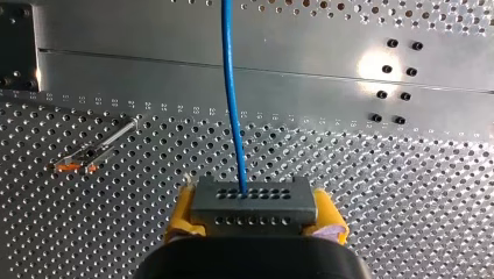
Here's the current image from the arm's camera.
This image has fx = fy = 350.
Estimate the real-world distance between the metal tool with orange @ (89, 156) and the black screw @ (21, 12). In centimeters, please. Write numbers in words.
Twenty-one centimetres.
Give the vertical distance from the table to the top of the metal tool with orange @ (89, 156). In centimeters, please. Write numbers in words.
Sixteen centimetres.
